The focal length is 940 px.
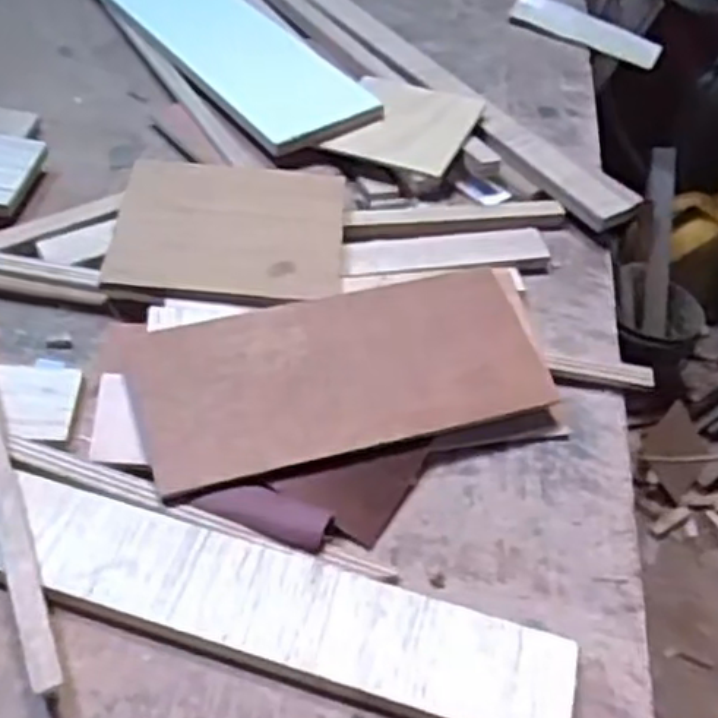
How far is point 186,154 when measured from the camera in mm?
970

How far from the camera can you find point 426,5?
1314 millimetres

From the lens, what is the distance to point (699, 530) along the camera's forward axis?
1697mm

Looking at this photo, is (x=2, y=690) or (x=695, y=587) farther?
(x=695, y=587)

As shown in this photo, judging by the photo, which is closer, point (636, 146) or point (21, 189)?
point (21, 189)

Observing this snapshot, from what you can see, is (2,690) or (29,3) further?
(29,3)

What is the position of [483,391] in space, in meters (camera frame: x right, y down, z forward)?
(0.097, 0.025, 0.743)

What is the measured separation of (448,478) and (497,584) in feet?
0.299

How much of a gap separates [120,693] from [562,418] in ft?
1.279

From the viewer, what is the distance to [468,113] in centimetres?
100.3

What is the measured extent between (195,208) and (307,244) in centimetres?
11.2

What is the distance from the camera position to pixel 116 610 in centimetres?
59.1

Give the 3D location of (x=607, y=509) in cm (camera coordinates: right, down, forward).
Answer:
(18.3, 11.1, 71.3)

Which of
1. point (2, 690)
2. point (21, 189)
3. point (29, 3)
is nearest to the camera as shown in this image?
point (2, 690)

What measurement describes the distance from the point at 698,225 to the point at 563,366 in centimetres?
119.1

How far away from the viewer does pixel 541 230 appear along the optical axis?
931 mm

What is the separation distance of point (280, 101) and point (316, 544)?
1.835 ft

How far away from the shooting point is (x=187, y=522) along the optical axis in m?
0.641

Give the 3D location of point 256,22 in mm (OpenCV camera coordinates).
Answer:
(-124, -409, 1120)

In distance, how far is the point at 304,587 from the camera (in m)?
0.615

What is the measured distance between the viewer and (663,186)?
5.984ft

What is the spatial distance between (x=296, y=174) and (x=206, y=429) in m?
0.352

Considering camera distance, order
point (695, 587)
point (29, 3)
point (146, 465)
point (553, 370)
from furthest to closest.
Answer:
point (695, 587) > point (29, 3) > point (553, 370) > point (146, 465)
